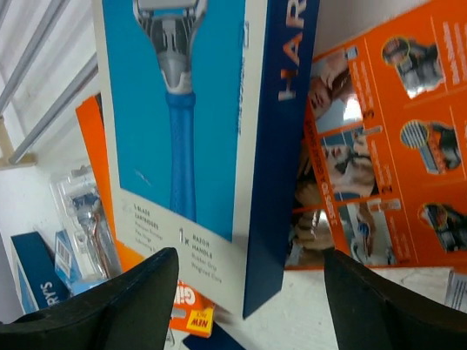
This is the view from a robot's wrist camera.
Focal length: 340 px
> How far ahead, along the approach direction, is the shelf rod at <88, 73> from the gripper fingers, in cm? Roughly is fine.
16
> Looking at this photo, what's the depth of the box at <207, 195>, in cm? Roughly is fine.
16
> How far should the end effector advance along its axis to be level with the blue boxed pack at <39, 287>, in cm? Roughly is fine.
12
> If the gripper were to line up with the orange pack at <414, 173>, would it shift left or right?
right
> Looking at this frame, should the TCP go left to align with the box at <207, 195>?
Yes.
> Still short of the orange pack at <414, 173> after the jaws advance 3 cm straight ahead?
No.
